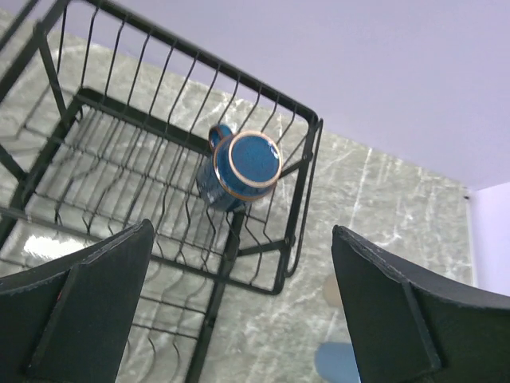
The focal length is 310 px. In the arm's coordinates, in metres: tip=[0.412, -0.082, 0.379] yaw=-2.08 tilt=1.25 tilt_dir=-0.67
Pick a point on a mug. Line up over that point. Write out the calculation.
Mug: at (241, 171)
Where the gripper would land: (181, 259)
Offset right in the picture: about 0.035 m
Offset up in the picture: about 0.069 m
Picture right, in the arm's axes = (cos(yaw), sin(yaw)) = (cos(-2.08), sin(-2.08)) = (-0.487, -0.873)
Picture up, in the arm's axes = (-sin(yaw), cos(yaw)) = (0.873, -0.487)
Move = offset right * picture right + offset up * picture up = 0.035 * (-0.487, -0.873) + 0.069 * (0.873, -0.487) = (0.043, -0.064) m
Goal = tip + move = (0.412, -0.082) + (0.043, -0.064) = (0.455, -0.146) m
Length of the move = sqrt(0.043^2 + (-0.064)^2) = 0.077 m
Lined up to begin with (within 0.02 m)? 0.077 >= 0.02, so no
